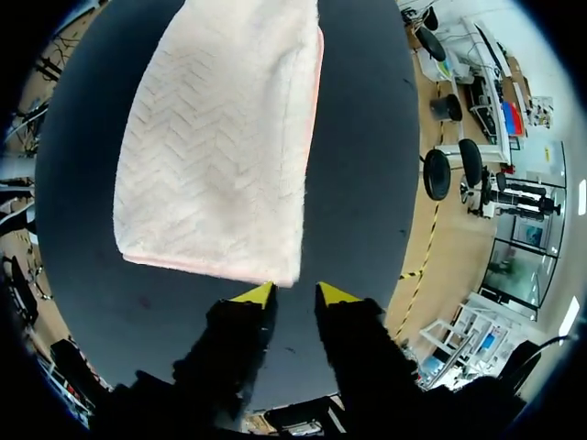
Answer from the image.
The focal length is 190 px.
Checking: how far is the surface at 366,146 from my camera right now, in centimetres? ~23.8 centimetres
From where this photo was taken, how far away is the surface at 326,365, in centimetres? ~29.7 centimetres
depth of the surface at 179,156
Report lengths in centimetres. ~14.8 centimetres
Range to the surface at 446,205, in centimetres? ~145.7 centimetres
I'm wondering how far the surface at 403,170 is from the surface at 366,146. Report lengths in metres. ~0.080 metres
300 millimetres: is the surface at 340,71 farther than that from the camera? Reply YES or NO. NO
